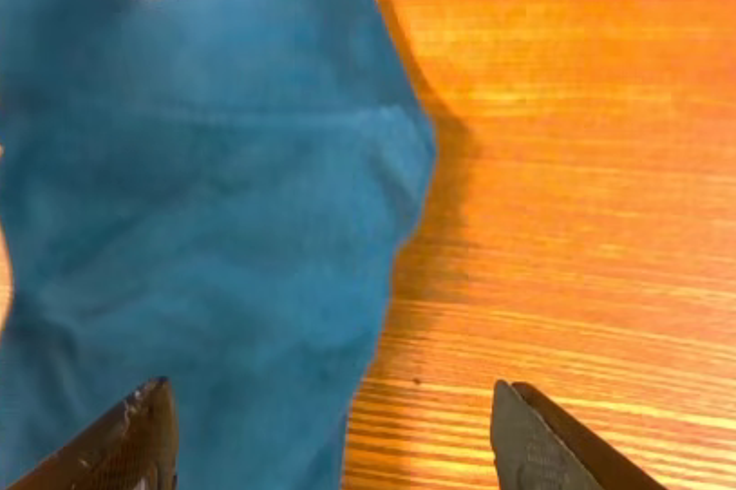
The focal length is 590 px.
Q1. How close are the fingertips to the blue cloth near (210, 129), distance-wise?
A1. 20.9 cm.

